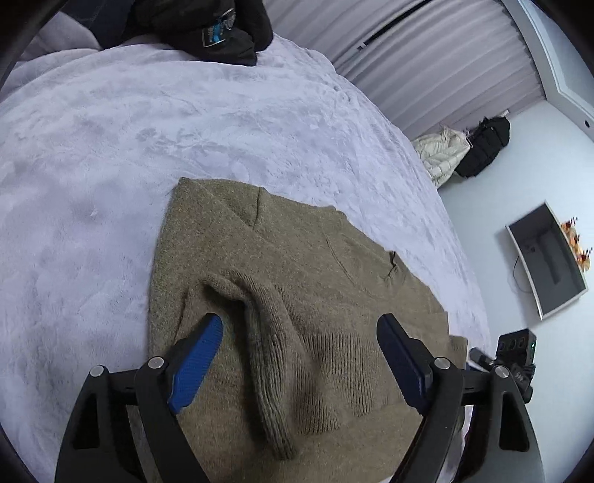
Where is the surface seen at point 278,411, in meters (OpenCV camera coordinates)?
(-0.012, 0.095, 0.114)

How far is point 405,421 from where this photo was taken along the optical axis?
0.177m

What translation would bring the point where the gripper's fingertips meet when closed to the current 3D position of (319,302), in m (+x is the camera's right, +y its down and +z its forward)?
(0.017, 0.005, 0.055)

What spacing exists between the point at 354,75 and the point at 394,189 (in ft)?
4.435

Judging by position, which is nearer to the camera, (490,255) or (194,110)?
(194,110)

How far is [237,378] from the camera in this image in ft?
0.403

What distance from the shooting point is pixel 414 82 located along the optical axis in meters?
1.197

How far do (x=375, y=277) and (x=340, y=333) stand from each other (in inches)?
4.68

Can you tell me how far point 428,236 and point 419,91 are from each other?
1553mm

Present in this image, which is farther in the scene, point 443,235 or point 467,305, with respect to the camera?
point 443,235

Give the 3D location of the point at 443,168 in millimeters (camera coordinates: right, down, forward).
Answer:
(1147, -675, 1456)

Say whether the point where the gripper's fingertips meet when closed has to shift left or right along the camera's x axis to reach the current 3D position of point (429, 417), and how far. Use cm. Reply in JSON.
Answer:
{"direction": "right", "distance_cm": 3.7}

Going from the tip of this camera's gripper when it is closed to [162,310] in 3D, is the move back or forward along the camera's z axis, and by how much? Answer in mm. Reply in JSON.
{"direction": "back", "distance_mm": 22}

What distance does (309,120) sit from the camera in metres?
0.354

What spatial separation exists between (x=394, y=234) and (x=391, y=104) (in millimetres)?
1607

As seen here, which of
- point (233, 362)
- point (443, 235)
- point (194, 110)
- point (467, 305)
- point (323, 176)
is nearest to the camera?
point (233, 362)

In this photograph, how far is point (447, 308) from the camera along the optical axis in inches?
16.35

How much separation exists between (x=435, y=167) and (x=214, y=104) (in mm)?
1789

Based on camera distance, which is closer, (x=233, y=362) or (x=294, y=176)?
(x=233, y=362)

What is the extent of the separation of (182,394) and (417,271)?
15.96 inches

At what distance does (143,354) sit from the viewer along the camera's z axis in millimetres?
96

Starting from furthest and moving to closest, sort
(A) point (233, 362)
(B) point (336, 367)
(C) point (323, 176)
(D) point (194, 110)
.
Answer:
(C) point (323, 176)
(D) point (194, 110)
(B) point (336, 367)
(A) point (233, 362)

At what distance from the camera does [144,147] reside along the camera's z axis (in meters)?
0.149

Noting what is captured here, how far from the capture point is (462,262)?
667 mm

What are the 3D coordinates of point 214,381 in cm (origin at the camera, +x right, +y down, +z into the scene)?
(-5.0, 7.6, 11.4)

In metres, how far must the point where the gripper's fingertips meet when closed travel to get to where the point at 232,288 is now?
0.044

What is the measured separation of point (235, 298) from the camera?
13.9cm
